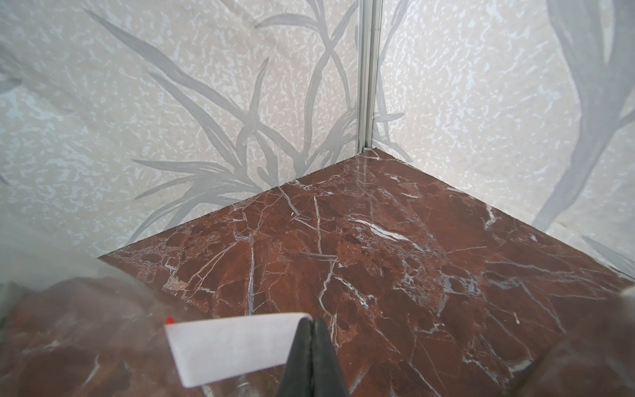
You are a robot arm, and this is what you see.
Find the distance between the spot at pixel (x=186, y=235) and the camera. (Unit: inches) 15.6 inches.
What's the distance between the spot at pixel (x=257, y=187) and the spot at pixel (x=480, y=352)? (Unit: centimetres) 46.8 centimetres.
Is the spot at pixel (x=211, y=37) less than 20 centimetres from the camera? No.
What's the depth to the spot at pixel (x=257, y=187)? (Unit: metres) 0.541 metres.
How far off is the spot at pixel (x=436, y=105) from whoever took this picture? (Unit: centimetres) 43.1 centimetres.
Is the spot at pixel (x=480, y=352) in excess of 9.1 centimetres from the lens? Yes.
